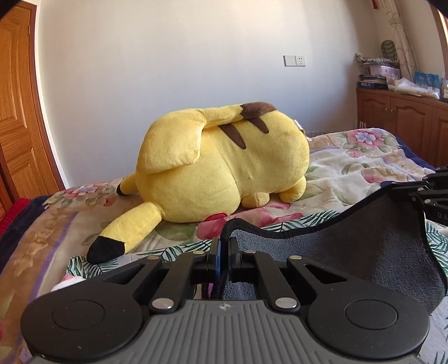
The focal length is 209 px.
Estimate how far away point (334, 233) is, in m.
0.192
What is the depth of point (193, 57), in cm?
105.9
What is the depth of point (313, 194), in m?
0.429
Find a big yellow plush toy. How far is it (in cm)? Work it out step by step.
Position in the image: (224, 168)
Edges: (169, 112), (203, 220)
Apparent size = sqrt((203 - 169)**2 + (220 - 112)**2) = 113 px
Physical size ~ 21.0 cm
Distance = focal length * physical size / apparent size = 209 * 21.0 / 113 = 38.8 cm
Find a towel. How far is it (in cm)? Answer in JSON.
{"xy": [350, 258], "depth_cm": 17.2}
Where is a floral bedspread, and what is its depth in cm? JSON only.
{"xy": [350, 168], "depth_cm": 51.2}
